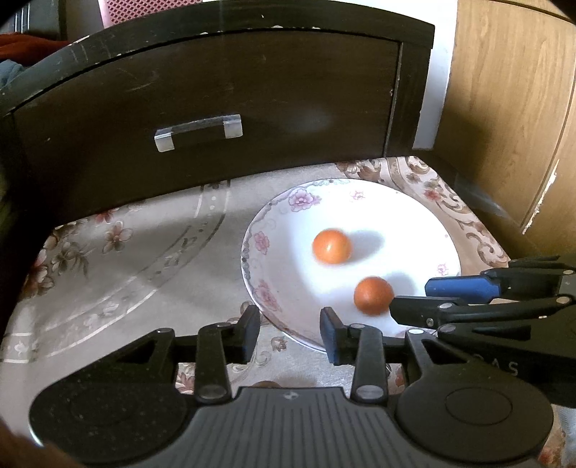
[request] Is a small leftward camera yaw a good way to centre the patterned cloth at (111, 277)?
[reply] yes
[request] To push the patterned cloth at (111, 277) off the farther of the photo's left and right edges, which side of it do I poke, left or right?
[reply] left
